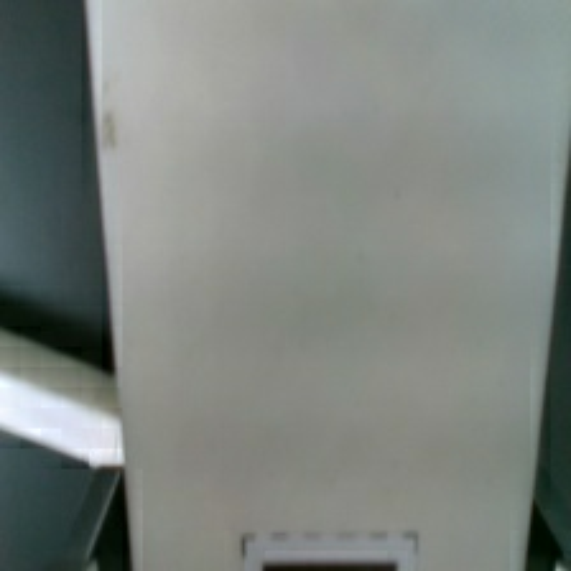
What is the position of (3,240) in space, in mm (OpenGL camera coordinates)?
(-180, 14, -254)

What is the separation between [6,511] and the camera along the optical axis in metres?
0.28

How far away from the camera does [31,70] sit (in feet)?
0.78

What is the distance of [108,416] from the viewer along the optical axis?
0.23 metres

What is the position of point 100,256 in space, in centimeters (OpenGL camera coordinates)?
(-11.9, 0.9, -25.5)

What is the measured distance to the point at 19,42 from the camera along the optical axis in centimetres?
23.6

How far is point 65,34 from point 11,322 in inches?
4.37

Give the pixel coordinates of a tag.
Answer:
(327,546)

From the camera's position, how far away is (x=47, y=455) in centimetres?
27.5

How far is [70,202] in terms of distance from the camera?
0.822 ft

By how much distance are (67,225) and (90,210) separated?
16mm

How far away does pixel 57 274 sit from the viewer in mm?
256

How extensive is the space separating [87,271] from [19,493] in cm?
10.8

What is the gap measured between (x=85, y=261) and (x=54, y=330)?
1.38 inches

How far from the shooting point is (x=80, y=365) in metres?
0.25
